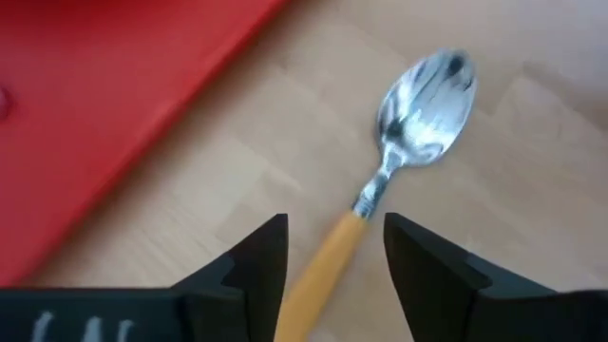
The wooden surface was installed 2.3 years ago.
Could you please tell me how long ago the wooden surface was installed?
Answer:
2.3 years ago
Can you measure the spoon seen at 404,134 to pixel 90,141?
Answer:
approx 16.3 cm
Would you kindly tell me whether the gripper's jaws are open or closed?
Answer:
The gripper's jaws are open.
How much distance separates the camera from the spoon seen at 404,134?
Answer:
I'd estimate 15.1 cm.
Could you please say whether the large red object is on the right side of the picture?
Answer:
No, the large red object is on the left side.
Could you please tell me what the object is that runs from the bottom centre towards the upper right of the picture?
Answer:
A spoon
